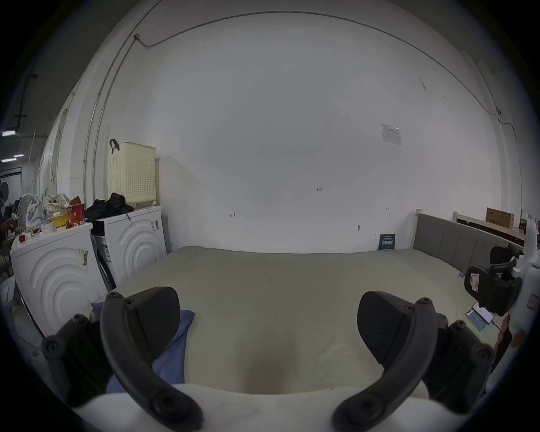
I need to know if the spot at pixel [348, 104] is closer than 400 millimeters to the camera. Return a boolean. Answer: false
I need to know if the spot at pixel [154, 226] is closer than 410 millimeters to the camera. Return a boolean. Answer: false
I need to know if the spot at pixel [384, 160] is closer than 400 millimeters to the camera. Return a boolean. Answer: false
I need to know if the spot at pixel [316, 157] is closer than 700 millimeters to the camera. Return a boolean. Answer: false
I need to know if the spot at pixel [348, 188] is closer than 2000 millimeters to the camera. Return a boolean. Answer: true
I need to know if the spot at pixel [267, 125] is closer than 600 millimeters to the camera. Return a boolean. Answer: false
